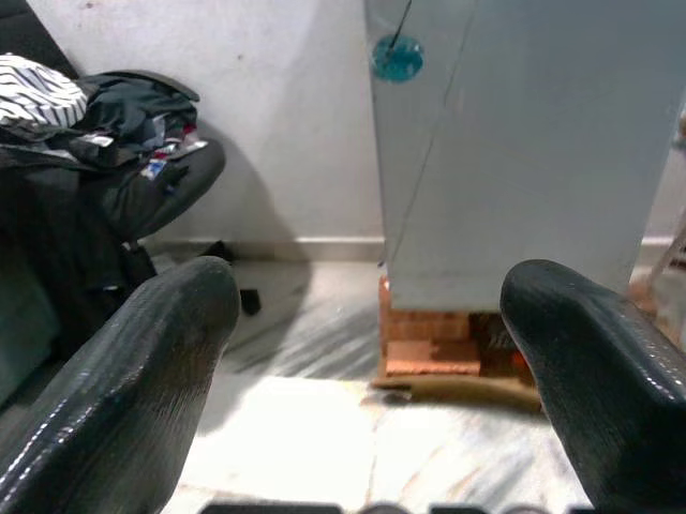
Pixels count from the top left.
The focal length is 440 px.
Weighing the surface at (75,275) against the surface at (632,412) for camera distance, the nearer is the surface at (632,412).
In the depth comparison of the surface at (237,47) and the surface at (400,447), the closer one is the surface at (400,447).
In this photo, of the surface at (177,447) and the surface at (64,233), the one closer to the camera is the surface at (177,447).
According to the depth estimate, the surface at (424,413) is 36.4 inches from the camera.
